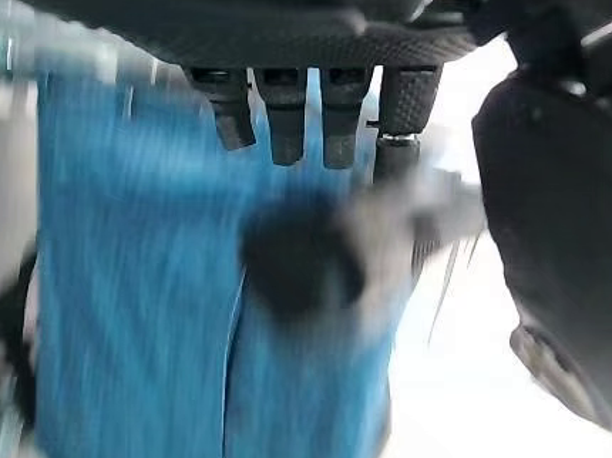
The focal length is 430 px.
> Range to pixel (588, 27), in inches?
2.1 in
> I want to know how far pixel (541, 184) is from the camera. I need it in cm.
6.8 cm
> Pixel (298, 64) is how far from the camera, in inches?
3.0 in
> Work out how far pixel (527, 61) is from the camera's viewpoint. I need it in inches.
2.5 in
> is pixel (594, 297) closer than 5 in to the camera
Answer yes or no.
yes
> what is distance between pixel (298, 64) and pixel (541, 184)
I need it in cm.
4.6 cm
